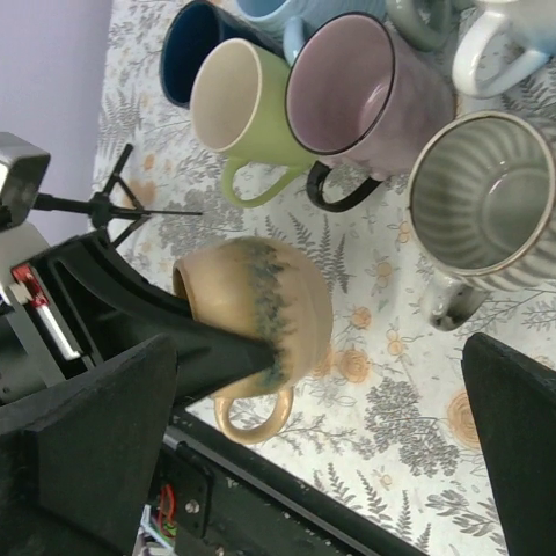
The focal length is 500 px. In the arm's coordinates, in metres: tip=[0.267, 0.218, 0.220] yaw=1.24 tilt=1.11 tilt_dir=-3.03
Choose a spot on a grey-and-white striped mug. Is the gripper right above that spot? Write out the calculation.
Grey-and-white striped mug: at (503, 202)
Where the gripper would land: (550, 328)
Error right in the image ≈ -0.025 m
Error up in the image ≈ 0.082 m
Image right, in the arm's axes = (cos(yaw), sin(yaw)) = (cos(1.24), sin(1.24)) = (0.325, 0.946)
Image up, in the arm's axes = (-sin(yaw), cos(yaw)) = (-0.946, 0.325)
Move = error right * image right + error up * image up = -0.025 * (0.325, 0.946) + 0.082 * (-0.946, 0.325) = (-0.086, 0.003) m
Target = tip + move = (0.267, 0.218) + (-0.086, 0.003) = (0.181, 0.221) m
Distance to move = sqrt((-0.086)^2 + 0.003^2) = 0.086 m
Lined up (within 0.02 m)? 0.086 >= 0.02, so no
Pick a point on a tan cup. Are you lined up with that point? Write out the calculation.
Tan cup: at (250, 283)
Where the gripper would land: (550, 328)
Error right in the image ≈ -0.114 m
Error up in the image ≈ 0.027 m
Image right, in the arm's axes = (cos(yaw), sin(yaw)) = (cos(1.24), sin(1.24)) = (0.325, 0.946)
Image up, in the arm's axes = (-sin(yaw), cos(yaw)) = (-0.946, 0.325)
Move = error right * image right + error up * image up = -0.114 * (0.325, 0.946) + 0.027 * (-0.946, 0.325) = (-0.063, -0.099) m
Target = tip + move = (0.267, 0.218) + (-0.063, -0.099) = (0.204, 0.119) m
Distance to move = sqrt((-0.063)^2 + (-0.099)^2) = 0.117 m
Lined up (within 0.02 m)? 0.117 >= 0.02, so no
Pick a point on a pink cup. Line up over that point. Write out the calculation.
Pink cup: at (370, 99)
Where the gripper would land: (550, 328)
Error right in the image ≈ -0.127 m
Error up in the image ≈ 0.181 m
Image right, in the arm's axes = (cos(yaw), sin(yaw)) = (cos(1.24), sin(1.24)) = (0.325, 0.946)
Image up, in the arm's axes = (-sin(yaw), cos(yaw)) = (-0.946, 0.325)
Move = error right * image right + error up * image up = -0.127 * (0.325, 0.946) + 0.181 * (-0.946, 0.325) = (-0.213, -0.061) m
Target = tip + move = (0.267, 0.218) + (-0.213, -0.061) = (0.054, 0.157) m
Distance to move = sqrt((-0.213)^2 + (-0.061)^2) = 0.222 m
Lined up before moving (within 0.02 m)? 0.222 >= 0.02, so no
